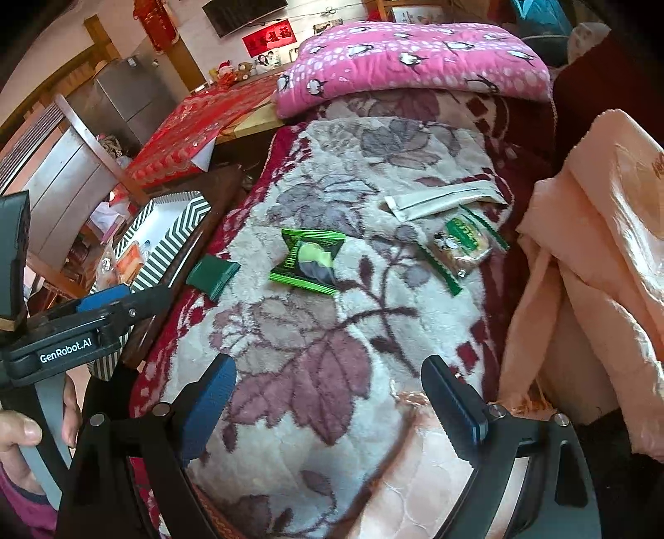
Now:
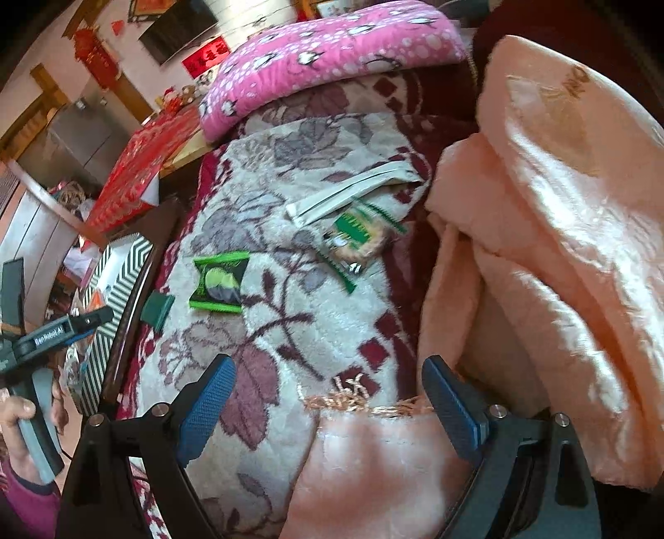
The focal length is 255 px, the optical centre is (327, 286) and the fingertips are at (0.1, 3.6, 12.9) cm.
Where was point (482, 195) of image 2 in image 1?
[578, 232]
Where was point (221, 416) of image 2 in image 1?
[293, 407]
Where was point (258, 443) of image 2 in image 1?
[338, 438]
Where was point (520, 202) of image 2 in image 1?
[611, 246]
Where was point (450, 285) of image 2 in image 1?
[537, 303]
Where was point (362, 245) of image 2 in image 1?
[472, 252]
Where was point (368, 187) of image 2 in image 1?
[467, 198]
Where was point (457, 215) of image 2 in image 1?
[554, 243]
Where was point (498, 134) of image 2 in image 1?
[600, 188]
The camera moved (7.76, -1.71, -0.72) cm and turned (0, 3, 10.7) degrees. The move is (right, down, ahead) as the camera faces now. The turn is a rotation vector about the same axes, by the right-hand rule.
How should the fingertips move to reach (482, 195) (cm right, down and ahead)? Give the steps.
Same point in image 1: (578, 232)
Lens distortion: too large to triangulate
Depth by eye ≈ 14.2 cm
Right of the camera ≈ 10.5 cm
Down from the camera ≈ -6.2 cm
Offset = (right, down, depth) − fingertips = (10.5, -6.2, 14.2) − (0.1, 3.6, 12.9) = (10.4, -9.8, 1.3) cm
Would closing now pinch that exact spot? no
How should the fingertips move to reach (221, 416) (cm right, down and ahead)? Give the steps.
Same point in image 1: (293, 407)
Lens distortion: too large to triangulate
Depth by eye ≈ 19.5 cm
Right of the camera ≈ -9.6 cm
Down from the camera ≈ 11.8 cm
Offset = (right, down, depth) − fingertips = (-9.6, 11.8, 19.5) − (0.1, 3.6, 12.9) = (-9.7, 8.2, 6.6) cm
Would closing now pinch that exact spot? no
